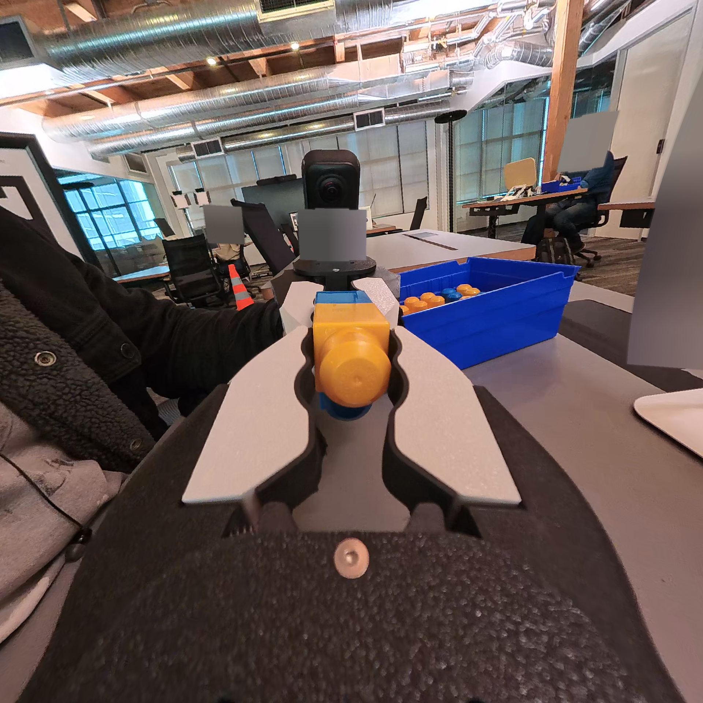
camera proximity the spot at (555,73) vs the dark fleece jacket at (57,384) = The dark fleece jacket at (57,384)
distance from the spot at (572,15) to the dark fleece jacket at (57,384) = 5.30 m
line length the spot at (71,394) to the spot at (702,574) = 0.46 m
